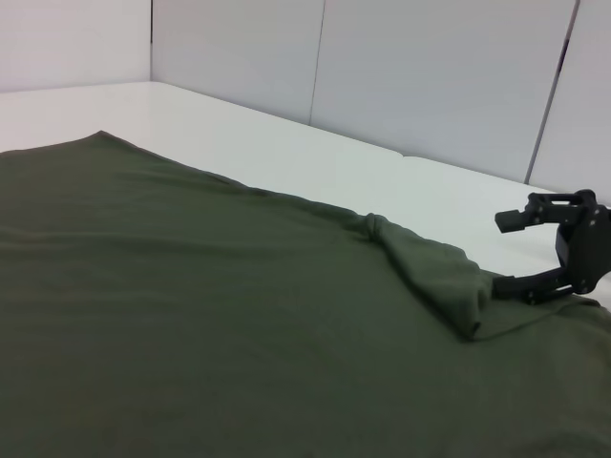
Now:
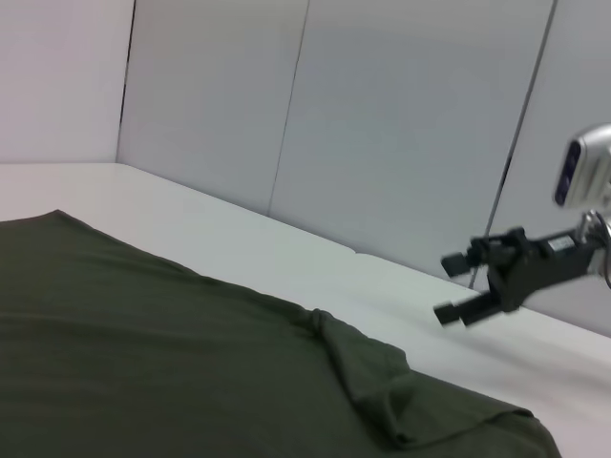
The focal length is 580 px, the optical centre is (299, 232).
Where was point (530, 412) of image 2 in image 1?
[597, 302]
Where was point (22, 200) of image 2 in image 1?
[64, 124]
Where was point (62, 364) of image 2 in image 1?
[127, 276]
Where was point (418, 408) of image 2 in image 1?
[482, 303]
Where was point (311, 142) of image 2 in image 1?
[351, 42]
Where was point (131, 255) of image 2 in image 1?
[178, 171]
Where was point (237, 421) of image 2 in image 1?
[302, 322]
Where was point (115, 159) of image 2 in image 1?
[150, 78]
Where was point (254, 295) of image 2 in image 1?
[305, 203]
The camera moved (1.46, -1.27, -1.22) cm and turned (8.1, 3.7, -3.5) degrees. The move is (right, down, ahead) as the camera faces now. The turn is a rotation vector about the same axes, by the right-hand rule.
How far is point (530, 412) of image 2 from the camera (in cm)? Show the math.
In image 1: (597, 302)
Lens distortion: small
Corrected for the turn = (597, 302) rotated by (-8.1, -3.7, 3.5) degrees = (552, 401)
Shift in x = 552 - 530 = 22 px
Pixels from centre = 552 - 299 = 253 px
Depth = (focal length * move right - pixels from centre * move ahead) / shift = (580 * 1.46 - 253 * (-1.22)) / 22 = (846.8 - (-308.66)) / 22 = 1155.46 / 22 = 52.5 cm
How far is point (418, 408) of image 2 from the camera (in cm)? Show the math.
In image 1: (482, 303)
Lens distortion: small
Corrected for the turn = (482, 303) rotated by (-8.1, -3.7, 3.5) degrees = (439, 396)
Shift in x = 439 - 418 = 21 px
Pixels from centre = 439 - 299 = 140 px
Depth = (focal length * move right - pixels from centre * move ahead) / shift = (580 * 1.46 - 140 * (-1.22)) / 21 = (846.8 - (-170.8)) / 21 = 1017.6 / 21 = 48.5 cm
